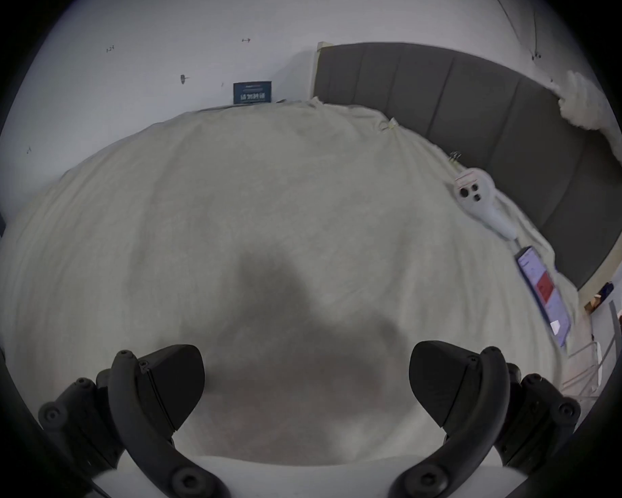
What's the depth to point 422,270, in meters? Round it. Number only.
=> 0.14
Depth estimate for point 403,115, please. Give it in meters. Round it. Number only.
=> 0.38
Find the distance between point 457,319 and the camera. Give it in meters. Round it. Number only.
=> 0.11
How far are point 398,377 and point 230,203 from each other, in meters? Round it. Number only.
=> 0.19
does point 307,131 exceed 0.7 m in distance from the camera
(Y/N)
=> N.
Measure point 403,115 to point 307,131, straight line. Give it in meters. Round it. Number only.
=> 0.28
Of the two, point 398,377 and point 230,203, which is closest to the camera?
=> point 398,377
